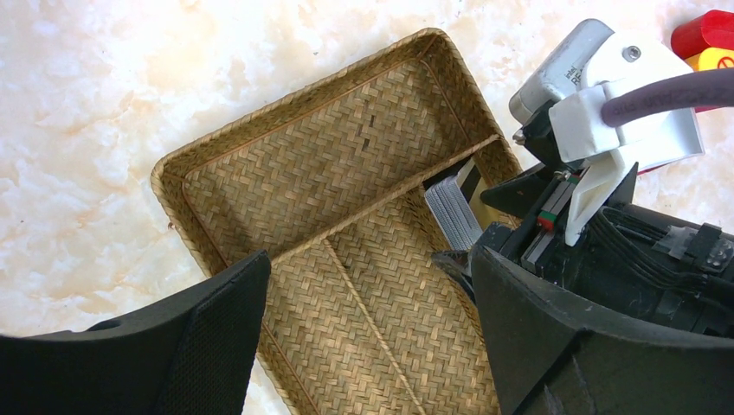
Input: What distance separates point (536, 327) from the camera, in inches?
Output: 3.5
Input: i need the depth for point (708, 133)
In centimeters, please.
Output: 41.1
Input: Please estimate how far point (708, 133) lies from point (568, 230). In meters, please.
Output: 0.395
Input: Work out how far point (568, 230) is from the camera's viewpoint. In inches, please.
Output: 6.3
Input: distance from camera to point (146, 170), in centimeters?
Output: 31.4
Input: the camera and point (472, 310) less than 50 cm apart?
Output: Yes
